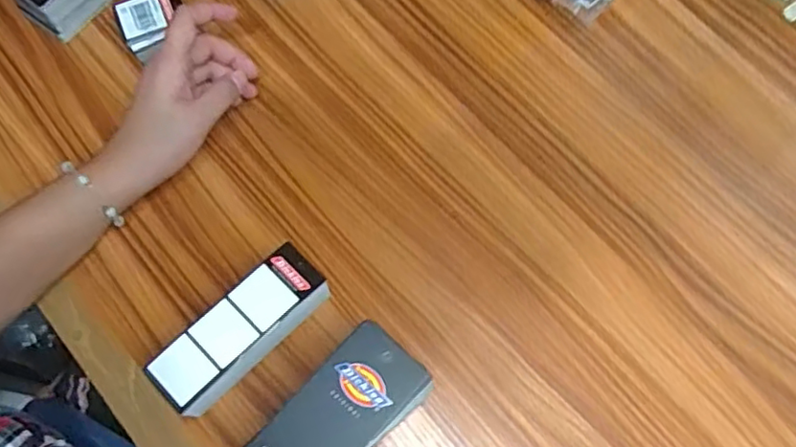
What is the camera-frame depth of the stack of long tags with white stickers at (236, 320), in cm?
41.3
